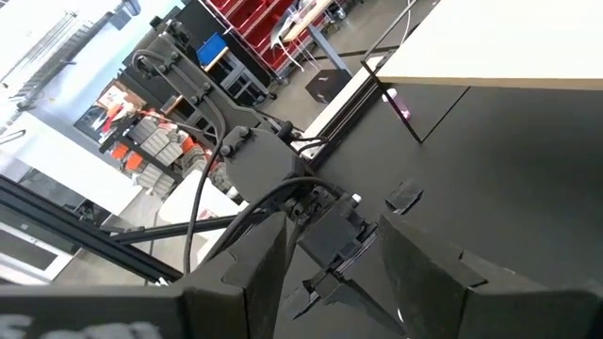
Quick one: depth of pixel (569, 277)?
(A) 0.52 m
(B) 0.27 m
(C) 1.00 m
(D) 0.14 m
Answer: (B) 0.27 m
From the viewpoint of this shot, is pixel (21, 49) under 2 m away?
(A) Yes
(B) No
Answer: (B) No
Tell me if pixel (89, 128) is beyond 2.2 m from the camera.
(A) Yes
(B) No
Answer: (A) Yes
